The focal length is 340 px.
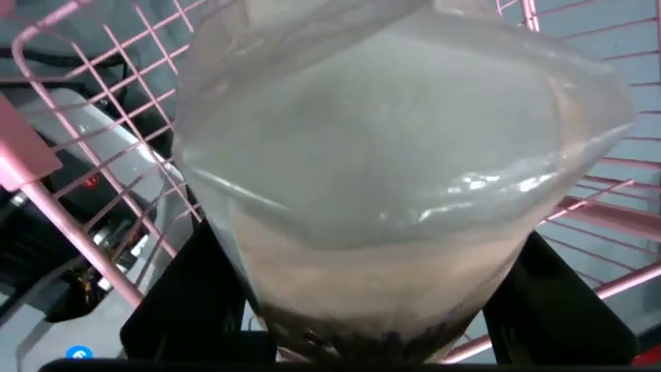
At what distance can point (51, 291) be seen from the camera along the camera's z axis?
74.9cm

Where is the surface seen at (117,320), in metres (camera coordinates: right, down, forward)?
(-0.420, 0.264, 0.693)

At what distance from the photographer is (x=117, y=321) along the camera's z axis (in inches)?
27.27

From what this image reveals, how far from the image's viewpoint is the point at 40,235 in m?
0.644

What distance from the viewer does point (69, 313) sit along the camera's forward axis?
72.0cm

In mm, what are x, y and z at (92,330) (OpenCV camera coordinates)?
(-474, 285, 700)

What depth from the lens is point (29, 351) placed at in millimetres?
686

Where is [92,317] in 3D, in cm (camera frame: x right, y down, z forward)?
(-47.3, 25.9, 69.7)

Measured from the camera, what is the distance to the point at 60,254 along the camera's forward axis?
65.7 centimetres

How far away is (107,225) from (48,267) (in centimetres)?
11.7

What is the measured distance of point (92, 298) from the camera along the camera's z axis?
2.381 ft

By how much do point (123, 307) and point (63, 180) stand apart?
27.3 cm

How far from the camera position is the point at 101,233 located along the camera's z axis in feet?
2.295

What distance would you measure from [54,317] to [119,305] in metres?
0.160

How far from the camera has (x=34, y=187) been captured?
16.0 cm
